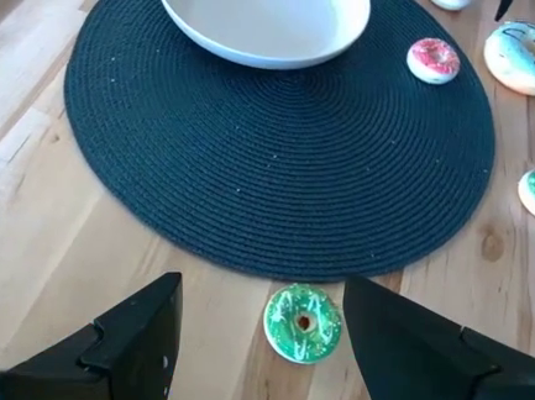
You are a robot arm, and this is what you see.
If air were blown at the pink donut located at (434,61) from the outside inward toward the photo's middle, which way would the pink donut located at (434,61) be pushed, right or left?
left
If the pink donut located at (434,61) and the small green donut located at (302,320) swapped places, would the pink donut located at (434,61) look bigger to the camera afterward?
yes
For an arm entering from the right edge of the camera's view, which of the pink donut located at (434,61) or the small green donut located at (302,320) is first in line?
the pink donut
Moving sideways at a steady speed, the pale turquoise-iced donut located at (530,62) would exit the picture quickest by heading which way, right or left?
right
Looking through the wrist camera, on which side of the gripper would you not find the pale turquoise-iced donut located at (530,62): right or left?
left
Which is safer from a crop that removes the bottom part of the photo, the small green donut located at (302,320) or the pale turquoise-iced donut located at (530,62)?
the pale turquoise-iced donut
